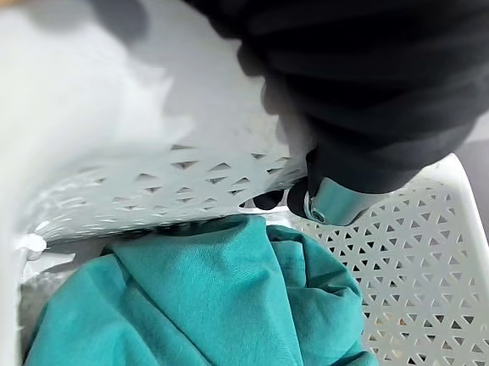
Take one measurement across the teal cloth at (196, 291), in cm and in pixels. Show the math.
Actual size: about 14.5 cm
Edges: (58, 291), (358, 291)
Size in the image = 358 - 58 = 300 px
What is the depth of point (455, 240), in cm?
16.7
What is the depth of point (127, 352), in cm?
8.6
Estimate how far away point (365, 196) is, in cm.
8.1
